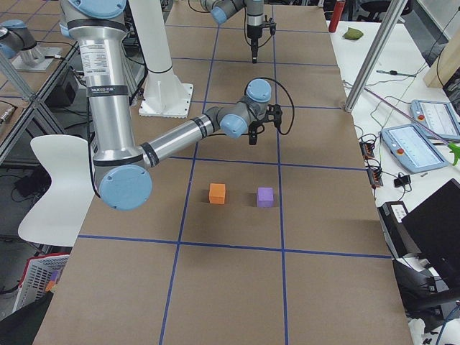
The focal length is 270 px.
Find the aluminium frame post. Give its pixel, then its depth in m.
(376, 55), 1.154 m
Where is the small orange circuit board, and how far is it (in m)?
(367, 149), 1.377 m
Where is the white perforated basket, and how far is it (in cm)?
(42, 272), 165.7 cm
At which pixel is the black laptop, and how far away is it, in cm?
(434, 224), 86.6 cm
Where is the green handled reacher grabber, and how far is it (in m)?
(455, 149), 1.312 m
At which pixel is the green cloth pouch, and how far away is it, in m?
(351, 34), 2.041 m
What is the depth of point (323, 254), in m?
0.994
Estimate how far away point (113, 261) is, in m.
0.977
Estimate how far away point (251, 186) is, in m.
1.161
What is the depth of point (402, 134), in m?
1.453
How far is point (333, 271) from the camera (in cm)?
96.0
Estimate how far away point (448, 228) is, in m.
0.819
